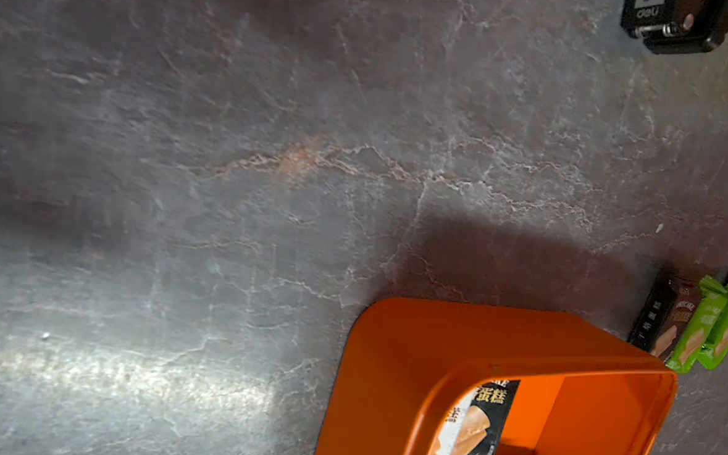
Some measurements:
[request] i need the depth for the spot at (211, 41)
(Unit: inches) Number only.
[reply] 5.0
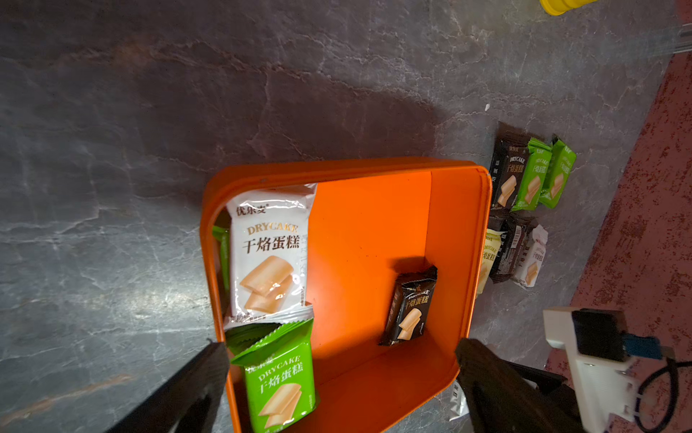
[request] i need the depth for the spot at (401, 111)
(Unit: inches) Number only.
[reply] 7.6
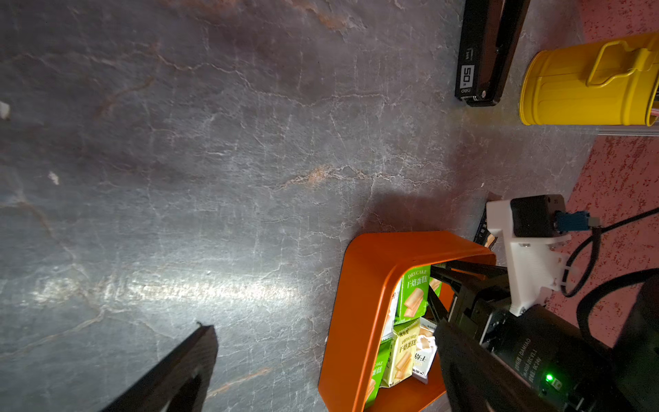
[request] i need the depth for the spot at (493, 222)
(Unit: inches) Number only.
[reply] 8.6
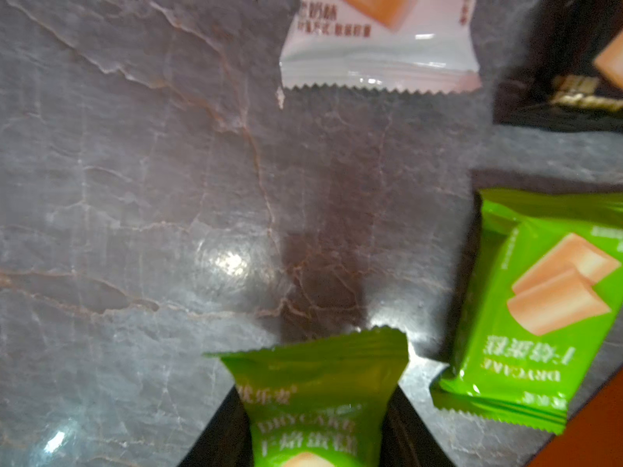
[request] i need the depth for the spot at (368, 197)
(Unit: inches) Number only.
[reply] 3.6
